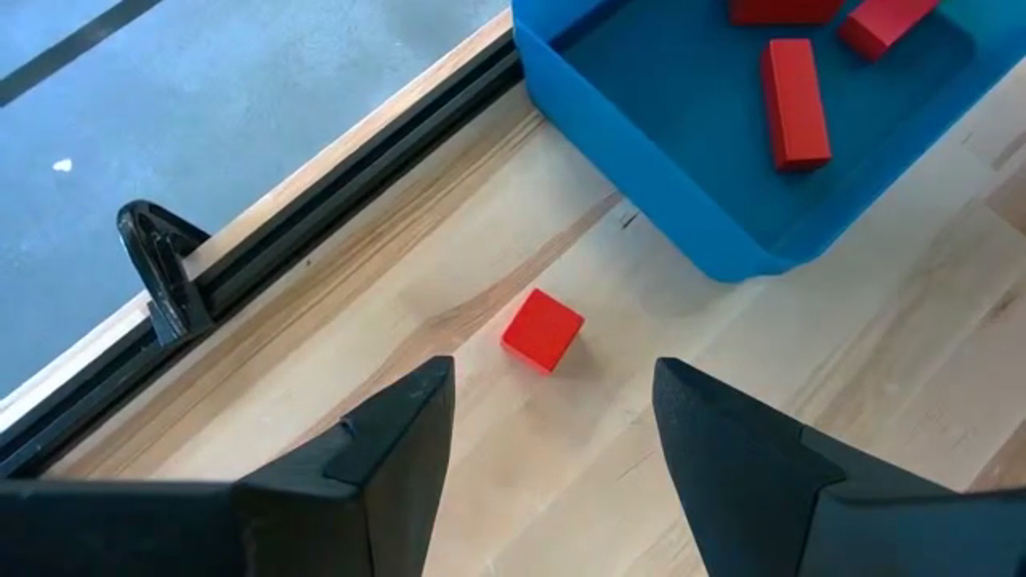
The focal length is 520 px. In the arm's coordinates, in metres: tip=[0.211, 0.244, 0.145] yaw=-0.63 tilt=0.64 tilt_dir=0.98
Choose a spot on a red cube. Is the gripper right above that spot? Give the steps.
Red cube: at (542, 329)
Where the gripper would land: (545, 420)
Gap right in the picture ≈ -0.002 m
Gap up in the picture ≈ 0.040 m
Picture right, in the arm's axes = (cos(yaw), sin(yaw)) = (cos(-0.63), sin(-0.63)) = (0.808, -0.589)
Picture up, in the arm's axes = (-sin(yaw), cos(yaw)) = (0.589, 0.808)
Move = gap right × picture right + gap up × picture up = -0.002 × (0.808, -0.589) + 0.040 × (0.589, 0.808) = (0.022, 0.033) m
Goal = tip + move = (0.211, 0.244) + (0.022, 0.033) = (0.233, 0.277) m
Length of the move = √(0.022² + 0.033²) = 0.040 m
Lined up (within 0.02 m)? 0.040 ≥ 0.02, so no
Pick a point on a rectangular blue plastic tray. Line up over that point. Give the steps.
Rectangular blue plastic tray: at (638, 64)
Where the gripper would land: (545, 420)
Gap right in the picture ≈ 0.057 m
Gap up in the picture ≈ 0.206 m
Picture right, in the arm's axes = (cos(yaw), sin(yaw)) = (cos(-0.63), sin(-0.63)) = (0.808, -0.589)
Picture up, in the arm's axes = (-sin(yaw), cos(yaw)) = (0.589, 0.808)
Move = gap right × picture right + gap up × picture up = 0.057 × (0.808, -0.589) + 0.206 × (0.589, 0.808) = (0.167, 0.133) m
Goal = tip + move = (0.211, 0.244) + (0.167, 0.133) = (0.378, 0.377) m
Length of the move = √(0.167² + 0.133²) = 0.213 m
Lined up before moving (within 0.02 m)? 0.213 ≥ 0.02, so no
